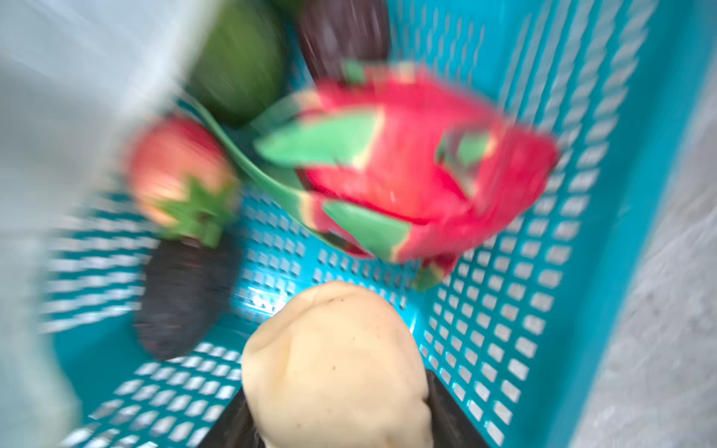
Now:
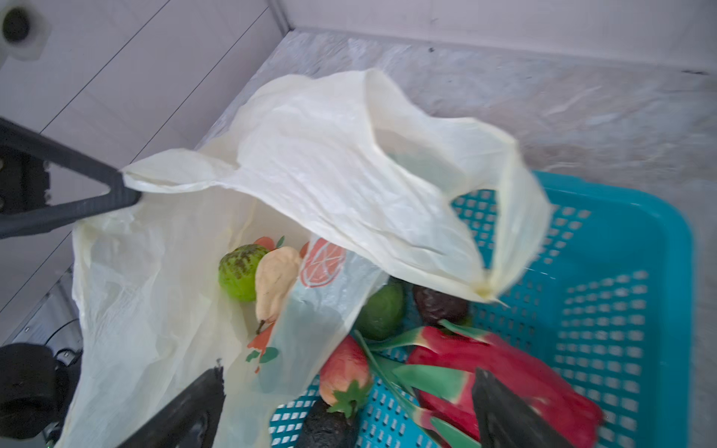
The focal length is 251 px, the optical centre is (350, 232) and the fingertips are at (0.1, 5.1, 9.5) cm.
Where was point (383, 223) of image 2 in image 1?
out of view
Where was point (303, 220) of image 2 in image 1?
out of view
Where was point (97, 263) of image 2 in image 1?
out of view
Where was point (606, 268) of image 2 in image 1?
out of view
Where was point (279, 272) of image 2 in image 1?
out of view
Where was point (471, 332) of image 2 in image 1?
[388, 65]
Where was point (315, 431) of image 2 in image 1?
[160, 272]
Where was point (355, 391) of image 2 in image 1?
[202, 196]
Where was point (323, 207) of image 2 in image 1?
out of view
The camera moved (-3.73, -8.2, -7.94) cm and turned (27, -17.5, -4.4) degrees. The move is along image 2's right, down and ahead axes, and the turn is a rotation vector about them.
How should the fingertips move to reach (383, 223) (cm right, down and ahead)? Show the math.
Same point in image 1: out of view, so can't triangulate
Depth by eye ~ 13.3 cm
Right of the camera = (x - centre x) * depth / focal length = (383 - 350) * 13.3 / 251 = 1.7 cm
Down from the camera = (y - centre y) * depth / focal length = (223 - 232) * 13.3 / 251 = -0.5 cm
From the fingertips = (right, down, depth) - fingertips = (1.7, -0.5, 13.3) - (0.1, 5.1, 9.5) = (1.6, -5.6, 3.8) cm
If I closed now, would that point be between the fingertips? no
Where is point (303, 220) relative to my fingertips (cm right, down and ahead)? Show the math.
Same point in image 1: out of view, so can't triangulate
Depth by eye ~ 14.0 cm
Right of the camera = (x - centre x) * depth / focal length = (303 - 350) * 14.0 / 251 = -2.6 cm
Down from the camera = (y - centre y) * depth / focal length = (220 - 232) * 14.0 / 251 = -0.7 cm
From the fingertips = (right, down, depth) - fingertips = (-2.6, -0.7, 14.0) - (0.1, 5.1, 9.5) = (-2.7, -5.8, 4.5) cm
If I closed now, would that point be between the fingertips? no
